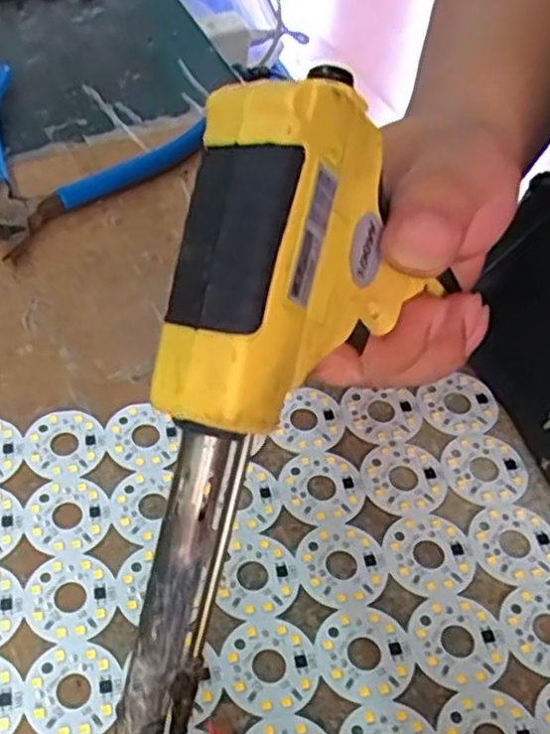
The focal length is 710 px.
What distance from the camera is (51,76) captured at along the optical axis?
428 millimetres

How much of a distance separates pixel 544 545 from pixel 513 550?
0.036ft

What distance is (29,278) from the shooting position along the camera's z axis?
0.316 meters

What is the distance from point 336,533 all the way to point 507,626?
62mm

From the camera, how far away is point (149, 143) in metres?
0.394

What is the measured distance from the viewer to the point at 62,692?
20.2cm

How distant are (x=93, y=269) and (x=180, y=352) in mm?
171

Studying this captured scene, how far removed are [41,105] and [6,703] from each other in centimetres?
32.8

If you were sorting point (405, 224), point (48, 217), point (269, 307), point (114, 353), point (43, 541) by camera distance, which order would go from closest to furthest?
point (269, 307)
point (405, 224)
point (43, 541)
point (114, 353)
point (48, 217)

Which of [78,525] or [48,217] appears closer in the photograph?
[78,525]

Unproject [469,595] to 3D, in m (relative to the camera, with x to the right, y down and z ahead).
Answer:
(0.064, 0.077, 0.238)

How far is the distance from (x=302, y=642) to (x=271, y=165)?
14.4 centimetres

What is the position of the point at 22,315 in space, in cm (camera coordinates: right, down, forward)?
(-10.9, -2.1, 30.0)

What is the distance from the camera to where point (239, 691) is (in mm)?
208

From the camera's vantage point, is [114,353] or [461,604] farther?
[114,353]

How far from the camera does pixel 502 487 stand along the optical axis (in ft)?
0.876

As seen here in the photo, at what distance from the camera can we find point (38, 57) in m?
0.439

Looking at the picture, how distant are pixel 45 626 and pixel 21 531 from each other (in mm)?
36

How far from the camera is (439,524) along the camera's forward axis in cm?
25.3

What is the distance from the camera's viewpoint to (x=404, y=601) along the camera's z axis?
23.4 centimetres

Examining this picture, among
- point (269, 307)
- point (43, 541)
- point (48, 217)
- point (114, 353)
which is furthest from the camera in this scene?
point (48, 217)

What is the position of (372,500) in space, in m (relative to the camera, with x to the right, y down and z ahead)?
(0.034, 0.049, 0.259)

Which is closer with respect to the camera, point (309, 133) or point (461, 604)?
point (309, 133)
